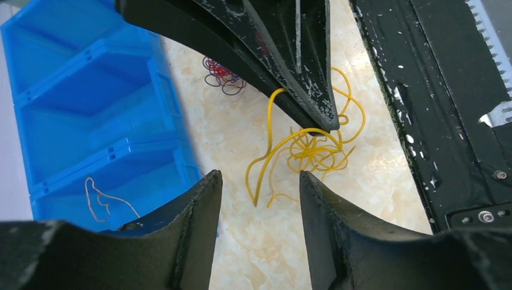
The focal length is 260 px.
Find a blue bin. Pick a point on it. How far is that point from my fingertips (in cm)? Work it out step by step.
Where the fingertips would meet: pixel (260, 179), depth ≈ 14.9 cm
Blue bin: pixel (102, 130), depth ≈ 49.9 cm
Forward = object depth - fingertip depth = 49.9 - 14.9 = 35.0 cm
Right of the fingertips ≈ -30.5 cm
Down from the fingertips ≈ -4.8 cm
Total distance = √(forward² + right² + down²) = √(35.0² + (-30.5)² + (-4.8)²) = 46.7 cm
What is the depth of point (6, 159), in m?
0.559
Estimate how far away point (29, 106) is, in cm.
41.4
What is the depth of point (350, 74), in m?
0.361
